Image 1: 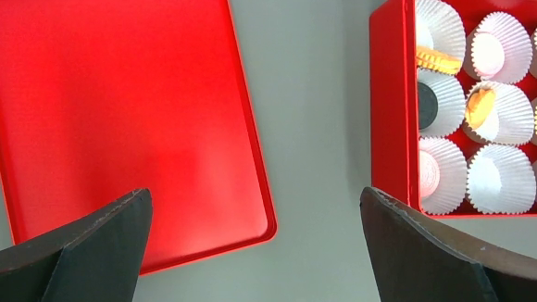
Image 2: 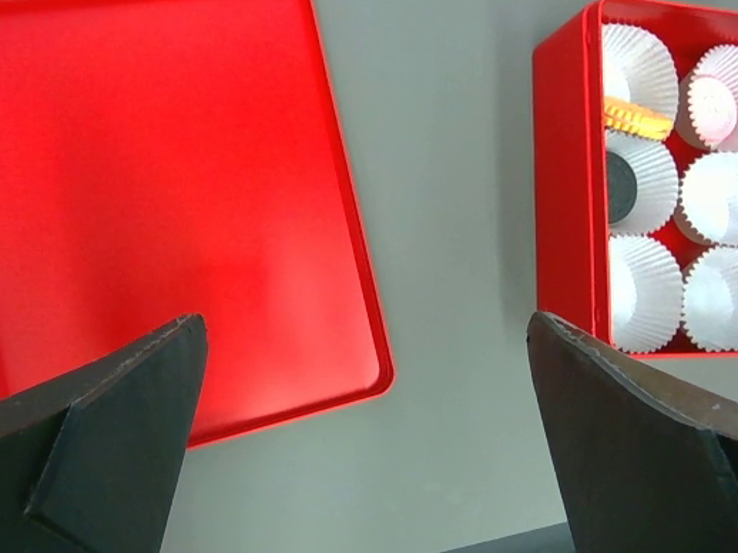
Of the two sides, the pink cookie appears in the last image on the right.
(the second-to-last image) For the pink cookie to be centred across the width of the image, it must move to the left.
